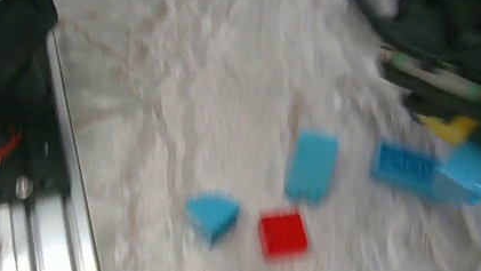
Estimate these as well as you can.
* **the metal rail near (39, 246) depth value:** 13.7 in
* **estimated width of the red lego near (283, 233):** 1.5 in
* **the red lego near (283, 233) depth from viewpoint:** 13.6 in
